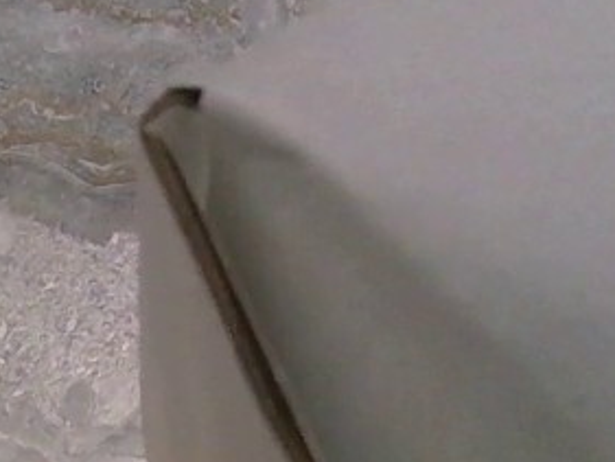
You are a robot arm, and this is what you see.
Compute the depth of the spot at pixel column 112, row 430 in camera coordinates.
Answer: Approx. 25.1cm.
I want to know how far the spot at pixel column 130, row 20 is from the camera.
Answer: Approx. 26.9cm.
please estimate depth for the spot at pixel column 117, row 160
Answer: Approx. 26.1cm.
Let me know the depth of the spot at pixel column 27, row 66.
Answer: Approx. 23.9cm.
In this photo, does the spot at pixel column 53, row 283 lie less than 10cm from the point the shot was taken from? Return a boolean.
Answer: False
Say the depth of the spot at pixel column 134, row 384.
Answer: Approx. 25.8cm.
